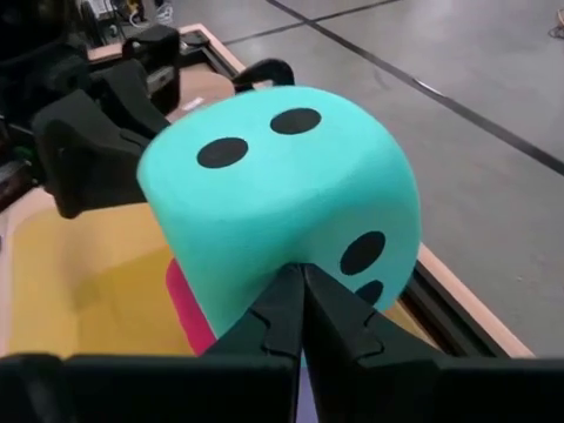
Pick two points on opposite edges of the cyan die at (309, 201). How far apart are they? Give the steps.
Physical size ≈ 7.7 cm
Edge pixels: (161, 226), (415, 184)
Size in the image = √((415 - 161)² + (226 - 184)²) = 257 px
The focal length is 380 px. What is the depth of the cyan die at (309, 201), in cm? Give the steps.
Depth = focal length × physical size / size in the image = 380 × 7.7 / 257 = 11.4 cm
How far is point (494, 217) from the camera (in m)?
1.410
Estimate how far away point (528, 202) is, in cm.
145.1
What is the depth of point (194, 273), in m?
0.110
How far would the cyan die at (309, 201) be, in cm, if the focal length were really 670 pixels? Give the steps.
Depth = focal length × physical size / size in the image = 670 × 7.7 / 257 = 20.1 cm
